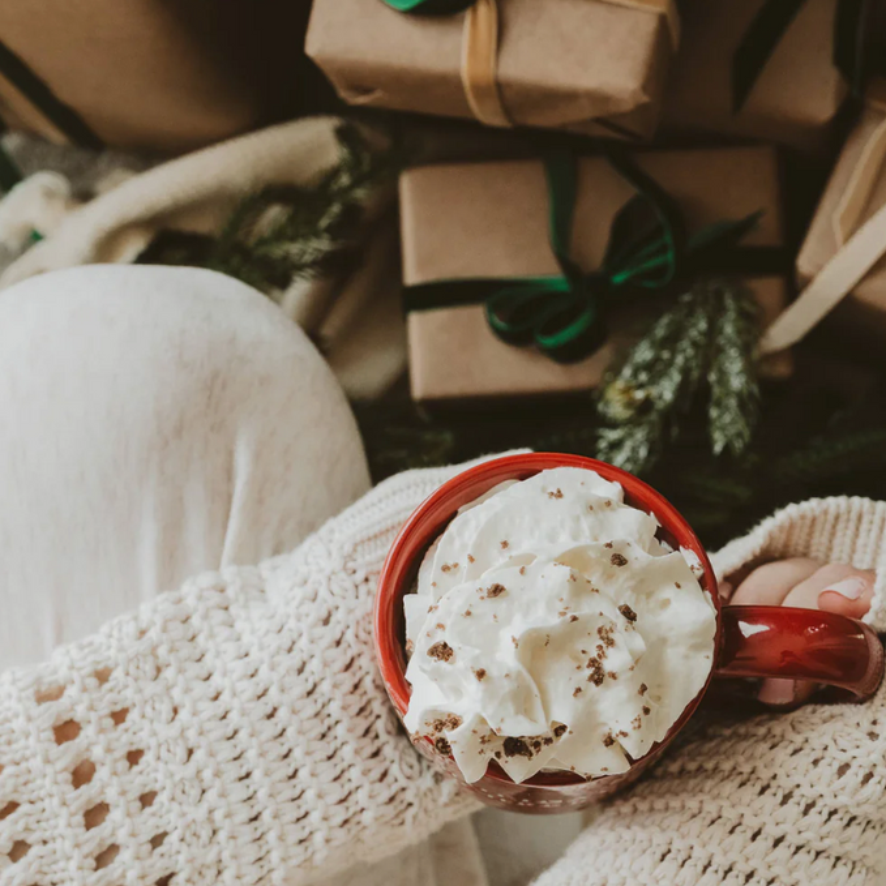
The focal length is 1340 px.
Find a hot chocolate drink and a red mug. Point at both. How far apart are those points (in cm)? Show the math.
Hot chocolate drink: pixel (553, 632), depth ≈ 34.9 cm
Red mug: pixel (733, 633), depth ≈ 37.9 cm
Difference in the image plane ≈ 5.2 cm
Depth difference = 37.9 − 34.9 = 3.0 cm
Straight-line distance = √(difference in the image plane² + depth difference²) = √(5.2² + 3.0²) = 6.0 cm
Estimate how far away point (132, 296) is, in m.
0.468
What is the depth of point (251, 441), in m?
0.470
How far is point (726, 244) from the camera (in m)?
0.542
